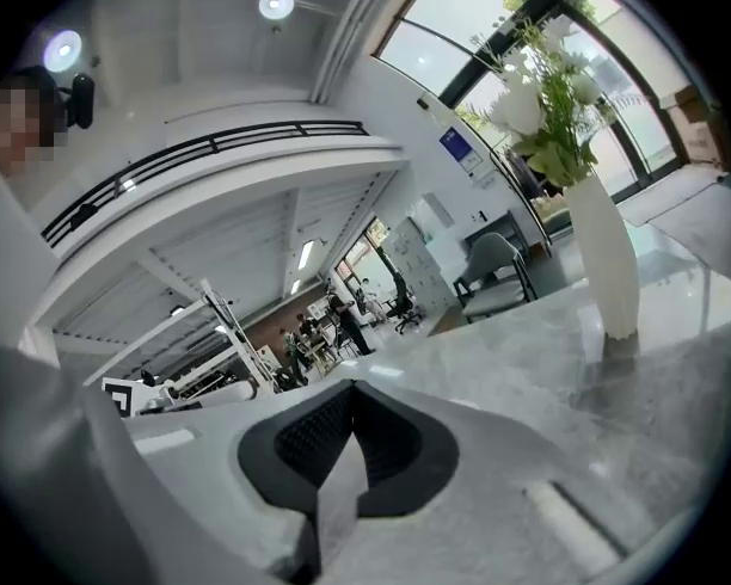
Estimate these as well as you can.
Operator: Find the distance between pixel [373, 260] and pixel [443, 161].
(A) 8.7 ft
(B) 14.7 ft
Robot: (A)
Operator: Which object has the greater depth, pixel [485, 229] or pixel [226, 290]?
(A) pixel [226, 290]
(B) pixel [485, 229]
Robot: (A)
Operator: Estimate the distance that separates pixel [226, 290] and pixel [299, 275].
(A) 2.8 ft
(B) 6.0 ft
Robot: (B)
Operator: does pixel [373, 260] sit closer to the lens than pixel [459, 309] does
(A) Yes
(B) No
Robot: (B)
